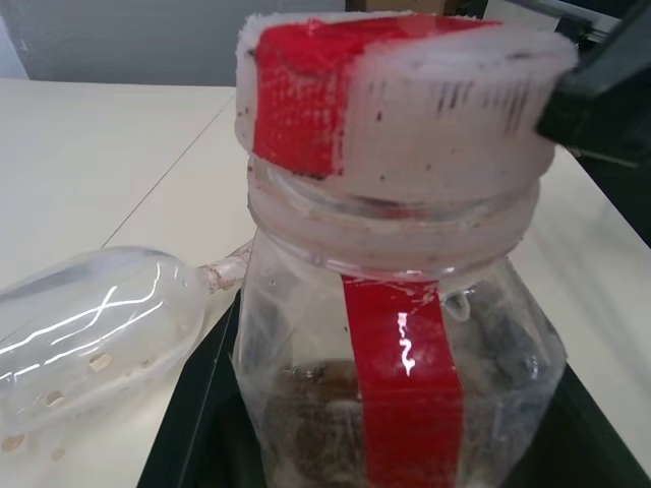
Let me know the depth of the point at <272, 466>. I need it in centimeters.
about 6.1cm

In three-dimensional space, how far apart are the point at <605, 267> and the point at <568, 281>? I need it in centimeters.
about 3.0cm

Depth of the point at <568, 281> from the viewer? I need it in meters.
about 0.253m

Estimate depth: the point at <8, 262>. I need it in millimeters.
about 268mm

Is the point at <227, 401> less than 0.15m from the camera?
yes

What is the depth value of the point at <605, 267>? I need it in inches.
about 10.2in

